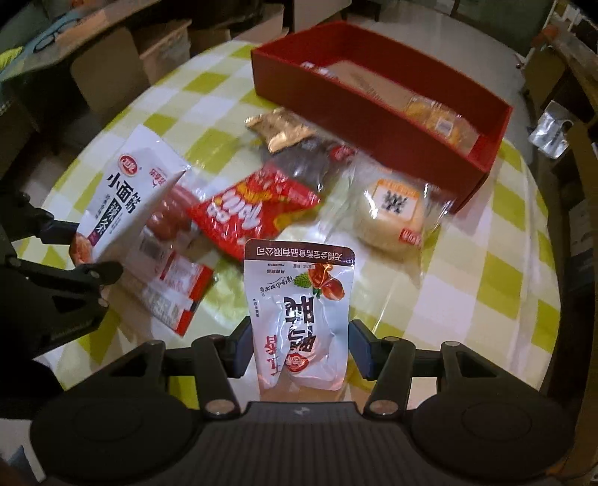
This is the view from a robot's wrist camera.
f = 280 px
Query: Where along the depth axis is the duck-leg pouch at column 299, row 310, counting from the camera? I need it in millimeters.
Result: 139
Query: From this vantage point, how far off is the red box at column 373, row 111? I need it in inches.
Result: 8.7
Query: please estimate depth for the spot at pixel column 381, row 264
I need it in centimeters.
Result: 22.6
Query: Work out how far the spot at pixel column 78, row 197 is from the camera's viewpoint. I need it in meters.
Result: 0.255
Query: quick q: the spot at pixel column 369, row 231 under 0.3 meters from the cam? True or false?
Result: True.
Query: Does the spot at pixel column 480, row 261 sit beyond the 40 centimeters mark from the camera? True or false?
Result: False.
